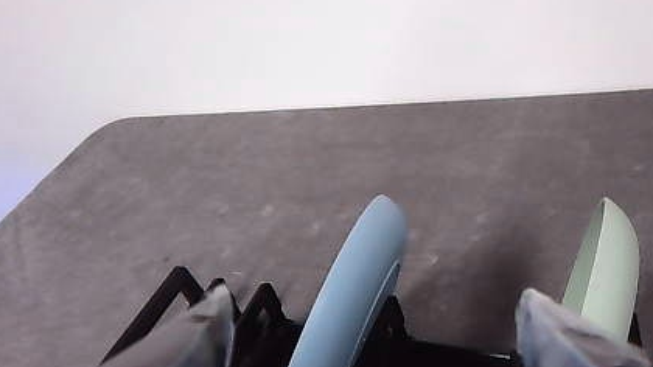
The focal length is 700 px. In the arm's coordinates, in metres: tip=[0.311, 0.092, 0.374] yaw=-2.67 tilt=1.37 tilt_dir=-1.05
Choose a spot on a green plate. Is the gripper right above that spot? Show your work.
Green plate: at (613, 274)
Going straight down, the gripper lands: below the image
Offset right in the image ≈ 0.080 m
Offset up in the image ≈ 0.166 m
Image right, in the arm's axes = (cos(yaw), sin(yaw)) = (cos(-2.67), sin(-2.67)) = (-0.891, -0.454)
Image up, in the arm's axes = (-sin(yaw), cos(yaw)) = (0.454, -0.891)
Move = offset right * image right + offset up * image up = 0.080 * (-0.891, -0.454) + 0.166 * (0.454, -0.891) = (0.004, -0.184) m
Goal = tip + move = (0.311, 0.092) + (0.004, -0.184) = (0.315, -0.092) m
Distance to move = sqrt(0.004^2 + (-0.184)^2) = 0.184 m
Lined up (within 0.02 m)? 0.184 >= 0.02, so no
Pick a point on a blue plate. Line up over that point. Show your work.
Blue plate: at (336, 342)
Going straight down, the gripper lands: below the image
Offset right in the image ≈ -0.072 m
Offset up in the image ≈ 0.186 m
Image right, in the arm's axes = (cos(yaw), sin(yaw)) = (cos(-2.67), sin(-2.67)) = (-0.891, -0.454)
Image up, in the arm's axes = (-sin(yaw), cos(yaw)) = (0.454, -0.891)
Move = offset right * image right + offset up * image up = -0.072 * (-0.891, -0.454) + 0.186 * (0.454, -0.891) = (0.149, -0.133) m
Goal = tip + move = (0.311, 0.092) + (0.149, -0.133) = (0.460, -0.041) m
Distance to move = sqrt(0.149^2 + (-0.133)^2) = 0.200 m
Lined up to begin with (within 0.02 m)? 0.200 >= 0.02, so no
